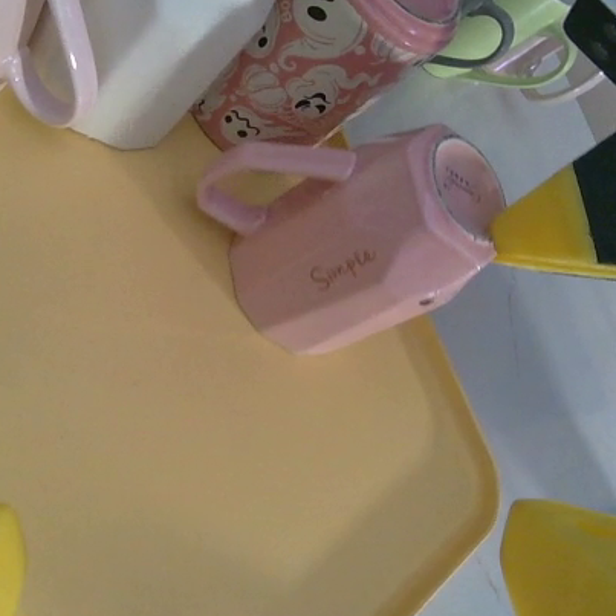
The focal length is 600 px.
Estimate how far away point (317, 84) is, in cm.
26.8
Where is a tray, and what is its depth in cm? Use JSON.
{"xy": [237, 506], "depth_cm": 26.2}
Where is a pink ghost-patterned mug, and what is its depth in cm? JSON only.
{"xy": [363, 11], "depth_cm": 23.6}
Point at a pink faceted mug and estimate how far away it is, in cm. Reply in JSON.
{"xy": [376, 239], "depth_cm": 24.4}
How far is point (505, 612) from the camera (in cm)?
34.4
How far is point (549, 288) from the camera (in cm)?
48.4
